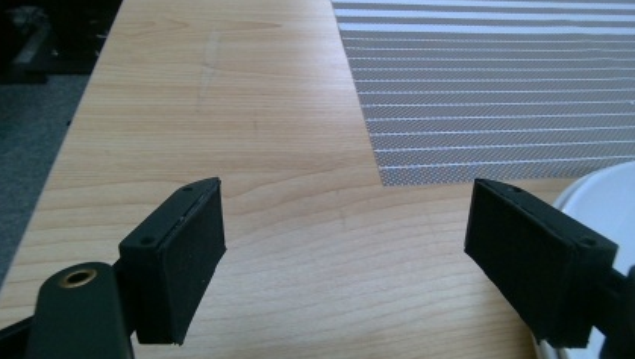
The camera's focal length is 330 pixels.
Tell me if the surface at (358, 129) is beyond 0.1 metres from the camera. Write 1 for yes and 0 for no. 1
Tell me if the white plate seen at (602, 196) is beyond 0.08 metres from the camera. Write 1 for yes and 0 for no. 1
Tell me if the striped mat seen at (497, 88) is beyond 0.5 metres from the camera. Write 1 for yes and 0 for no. 0
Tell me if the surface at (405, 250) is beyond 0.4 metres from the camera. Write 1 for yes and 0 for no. 0
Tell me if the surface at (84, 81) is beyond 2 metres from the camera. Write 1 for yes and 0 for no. 0
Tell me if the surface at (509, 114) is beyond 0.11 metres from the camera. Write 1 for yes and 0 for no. 1
